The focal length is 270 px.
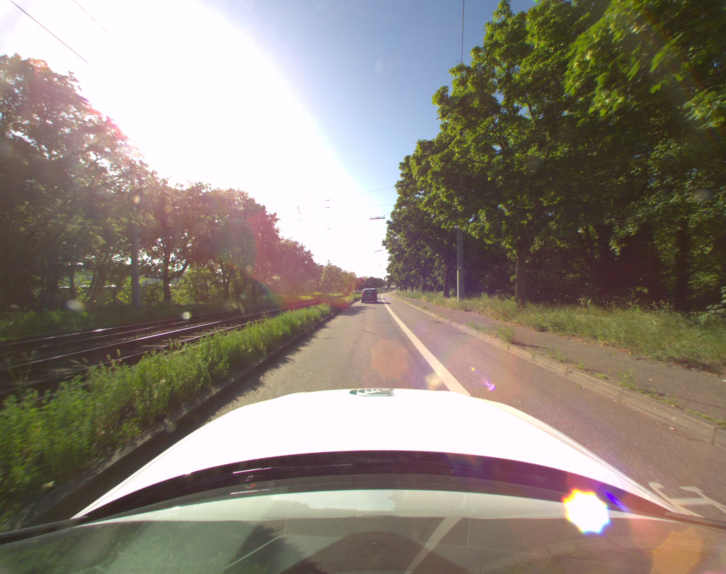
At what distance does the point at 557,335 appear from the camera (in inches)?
296

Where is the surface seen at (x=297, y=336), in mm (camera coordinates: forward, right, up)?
(7946, -2075, -1465)

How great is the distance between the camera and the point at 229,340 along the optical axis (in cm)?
507

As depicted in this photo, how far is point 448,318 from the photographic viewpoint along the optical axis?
1229 centimetres

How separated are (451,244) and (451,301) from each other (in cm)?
706

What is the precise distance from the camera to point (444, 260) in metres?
23.3

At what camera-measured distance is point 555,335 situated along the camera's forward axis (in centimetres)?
753

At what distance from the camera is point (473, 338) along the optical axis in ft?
27.0

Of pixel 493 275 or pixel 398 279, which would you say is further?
pixel 398 279

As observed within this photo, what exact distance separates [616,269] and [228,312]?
958 inches

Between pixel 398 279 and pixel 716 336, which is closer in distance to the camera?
pixel 716 336

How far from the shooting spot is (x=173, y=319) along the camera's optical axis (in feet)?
40.9

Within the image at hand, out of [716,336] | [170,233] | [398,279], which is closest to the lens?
[716,336]

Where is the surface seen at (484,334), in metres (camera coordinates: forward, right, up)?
(8.26, 3.52, -1.47)

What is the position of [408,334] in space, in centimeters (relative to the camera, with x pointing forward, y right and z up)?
(879, 130, -157)

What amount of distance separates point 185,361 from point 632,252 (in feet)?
73.5

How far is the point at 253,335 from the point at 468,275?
2923 cm

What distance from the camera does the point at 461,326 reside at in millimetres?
10316

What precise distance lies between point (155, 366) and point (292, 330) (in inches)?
186

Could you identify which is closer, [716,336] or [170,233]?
[716,336]

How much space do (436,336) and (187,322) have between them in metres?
9.97

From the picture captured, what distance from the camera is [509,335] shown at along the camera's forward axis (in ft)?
22.8

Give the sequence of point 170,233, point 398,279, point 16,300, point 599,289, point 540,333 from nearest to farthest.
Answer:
point 540,333 → point 599,289 → point 16,300 → point 170,233 → point 398,279
